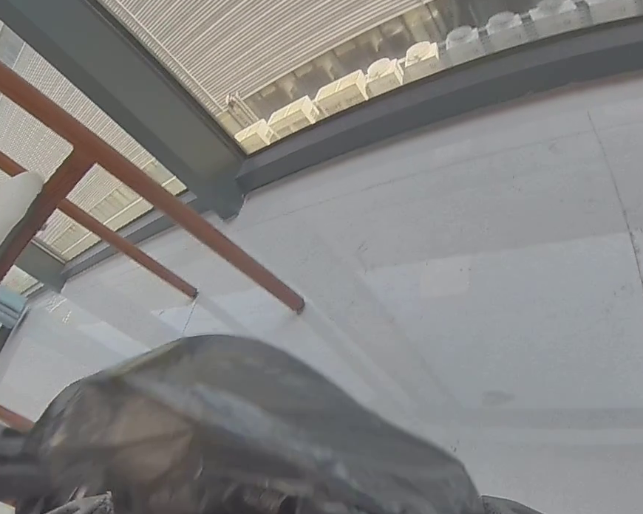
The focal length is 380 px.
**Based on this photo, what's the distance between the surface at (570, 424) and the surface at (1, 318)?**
approximately 288.8 centimeters

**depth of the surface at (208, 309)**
approximately 78.0 centimeters

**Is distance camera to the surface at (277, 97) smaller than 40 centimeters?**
nope

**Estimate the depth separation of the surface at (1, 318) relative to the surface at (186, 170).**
approximately 112.8 centimeters

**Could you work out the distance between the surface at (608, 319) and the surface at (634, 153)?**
approximately 25.7 centimeters

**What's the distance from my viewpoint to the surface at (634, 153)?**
approximately 43.5 centimeters

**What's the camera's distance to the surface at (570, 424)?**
approximately 30.3 centimeters

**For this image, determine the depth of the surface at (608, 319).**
approximately 34.2 centimeters

